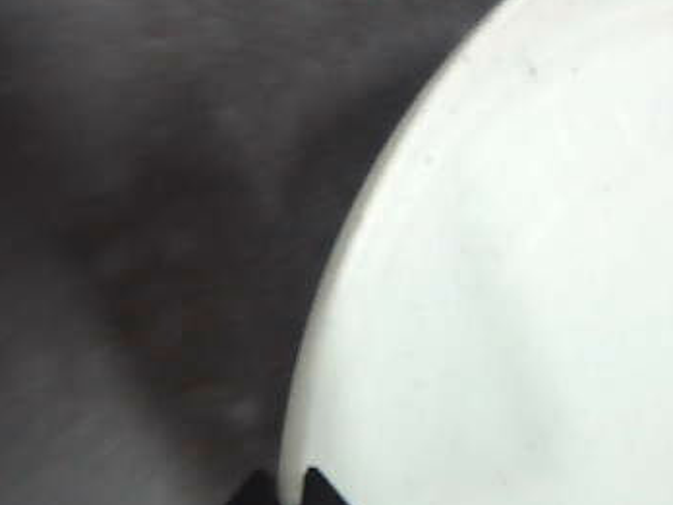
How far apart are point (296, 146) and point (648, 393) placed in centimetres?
15.2

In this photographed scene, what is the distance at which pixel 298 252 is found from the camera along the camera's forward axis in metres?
0.27

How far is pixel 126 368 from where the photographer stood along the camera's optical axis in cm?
24.0

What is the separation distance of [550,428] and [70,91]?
0.568 feet

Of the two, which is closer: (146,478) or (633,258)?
(633,258)

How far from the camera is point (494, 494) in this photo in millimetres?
142

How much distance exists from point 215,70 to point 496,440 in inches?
6.67

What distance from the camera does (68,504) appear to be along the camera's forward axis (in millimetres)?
225

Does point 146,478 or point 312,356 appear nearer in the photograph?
point 312,356

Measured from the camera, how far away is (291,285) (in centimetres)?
26.5

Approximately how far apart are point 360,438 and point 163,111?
0.16 meters

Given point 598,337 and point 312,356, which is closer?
point 312,356

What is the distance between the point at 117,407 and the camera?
237 mm

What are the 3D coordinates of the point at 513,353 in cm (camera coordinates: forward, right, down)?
(14.3, 2.9, 1.6)

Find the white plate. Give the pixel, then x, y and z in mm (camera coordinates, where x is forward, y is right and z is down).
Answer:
(623, 345), at (151, 48, 16)

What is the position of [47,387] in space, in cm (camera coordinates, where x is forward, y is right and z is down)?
(23.1, -7.7, 3.6)

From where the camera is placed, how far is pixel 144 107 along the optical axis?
26.1 cm

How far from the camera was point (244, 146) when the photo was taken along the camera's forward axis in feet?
0.89
